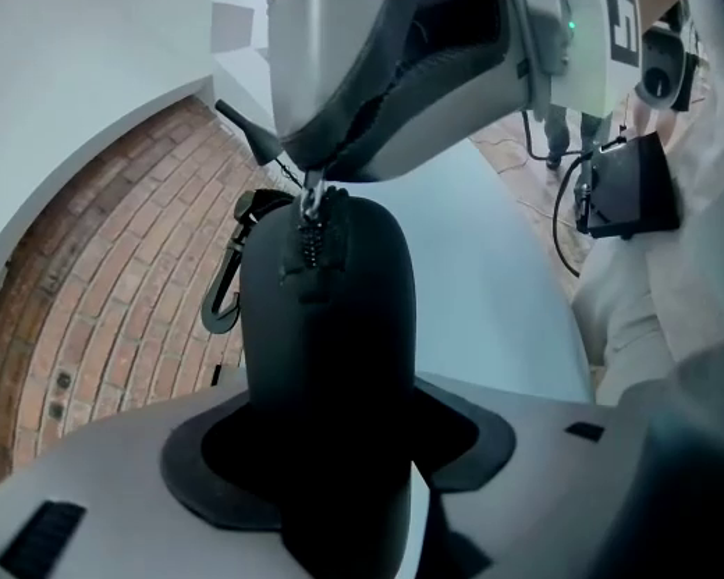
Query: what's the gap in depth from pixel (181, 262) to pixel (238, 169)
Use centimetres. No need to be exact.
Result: That's about 24cm.
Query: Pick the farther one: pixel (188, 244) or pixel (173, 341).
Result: Pixel (188, 244) lies farther out.
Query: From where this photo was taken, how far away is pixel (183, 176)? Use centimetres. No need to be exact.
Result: Looks like 50cm.
